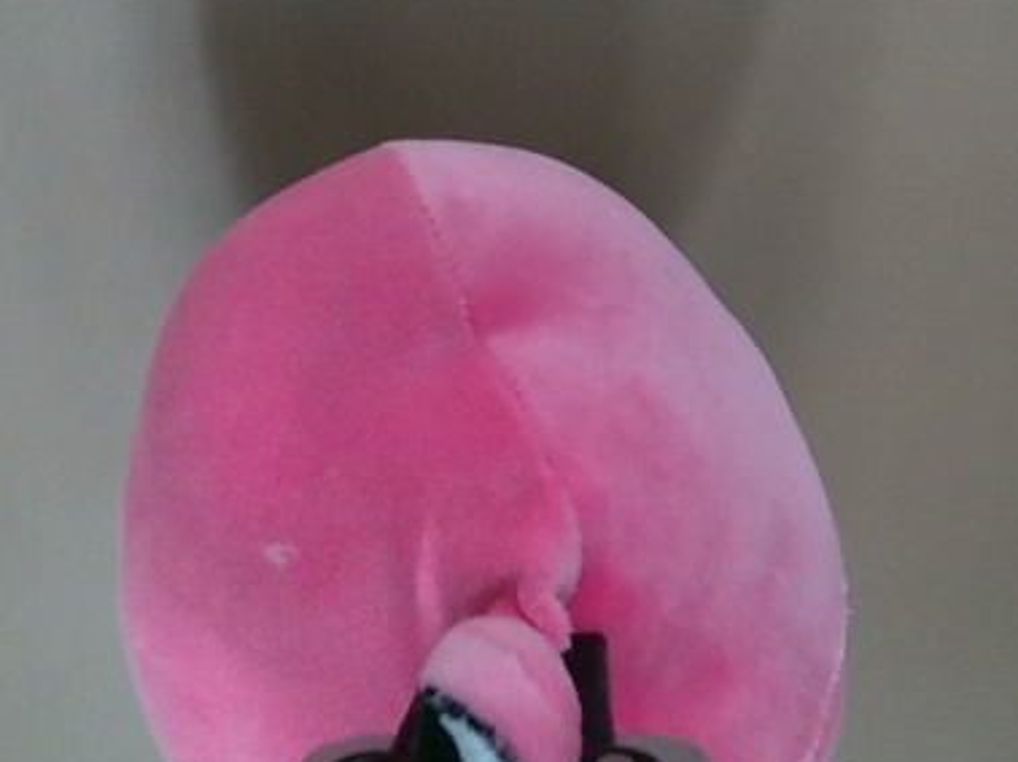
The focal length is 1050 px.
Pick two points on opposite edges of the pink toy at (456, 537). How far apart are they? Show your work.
Real size ≈ 13.0 cm
Edges: (156, 731), (753, 346)
Size in the image = √((753 − 156)² + (731 − 346)²) = 710 px
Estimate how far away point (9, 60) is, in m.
0.272
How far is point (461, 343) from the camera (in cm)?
17.1
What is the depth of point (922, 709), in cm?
50.8
